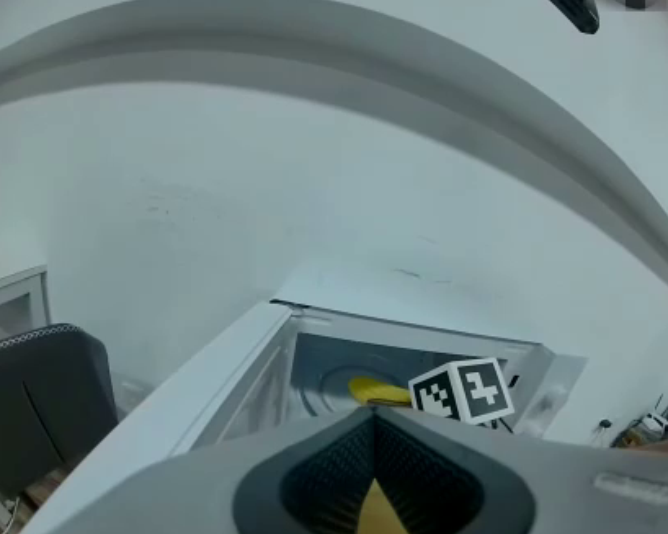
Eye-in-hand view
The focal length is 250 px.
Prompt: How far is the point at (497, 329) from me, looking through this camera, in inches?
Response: around 11.5 in

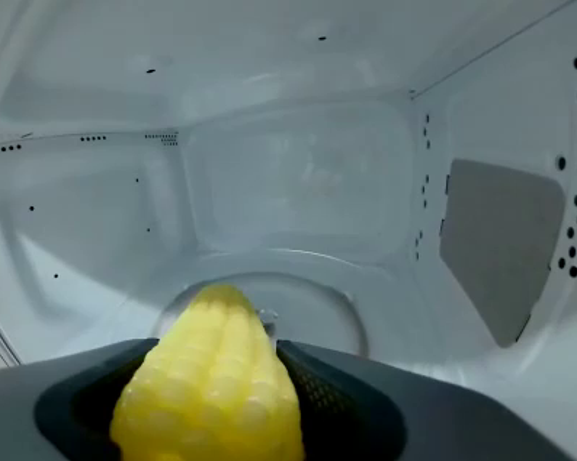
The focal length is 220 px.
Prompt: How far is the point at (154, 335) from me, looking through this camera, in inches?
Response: around 5.7 in

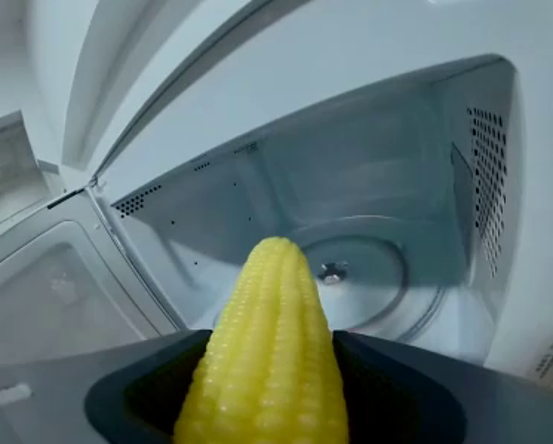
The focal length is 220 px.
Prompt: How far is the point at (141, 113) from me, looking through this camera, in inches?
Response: around 3.7 in

